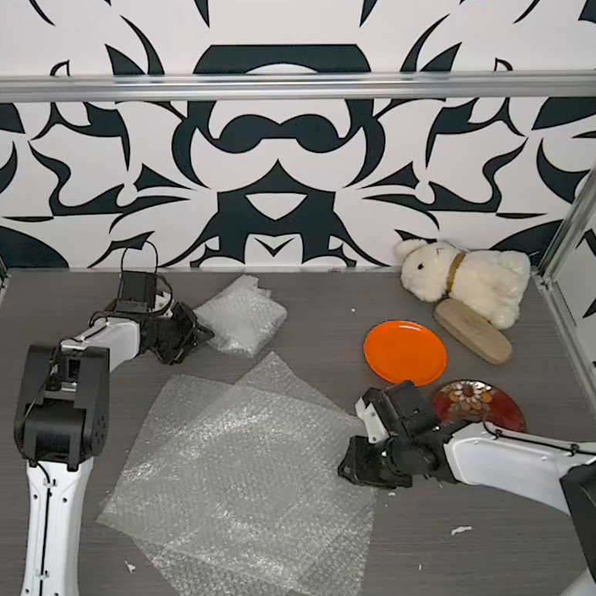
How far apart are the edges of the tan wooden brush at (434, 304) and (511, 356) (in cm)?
16.9
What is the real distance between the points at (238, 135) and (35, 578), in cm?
76.0
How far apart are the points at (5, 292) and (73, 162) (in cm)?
32.9
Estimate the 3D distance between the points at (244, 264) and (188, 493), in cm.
54.2
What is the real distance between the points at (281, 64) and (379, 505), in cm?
72.1
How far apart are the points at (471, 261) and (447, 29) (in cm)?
42.1
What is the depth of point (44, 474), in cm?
65.2
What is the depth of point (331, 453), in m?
0.95
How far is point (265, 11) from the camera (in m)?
0.87
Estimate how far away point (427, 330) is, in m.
1.11
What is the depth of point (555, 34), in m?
0.90
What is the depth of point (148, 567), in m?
0.85
